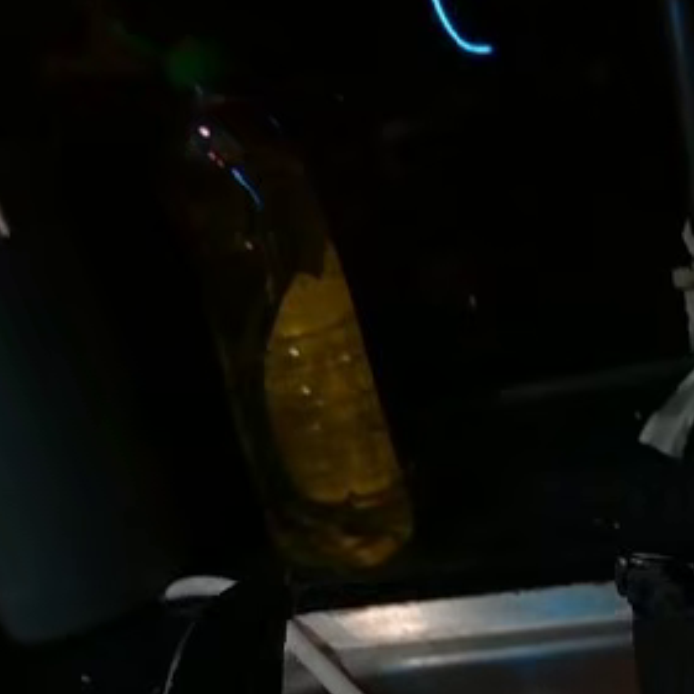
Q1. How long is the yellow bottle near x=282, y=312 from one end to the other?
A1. Roughly 9.1 inches at its longest.

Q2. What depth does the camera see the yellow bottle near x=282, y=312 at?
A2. The yellow bottle near x=282, y=312 sits about 18.8 inches away.

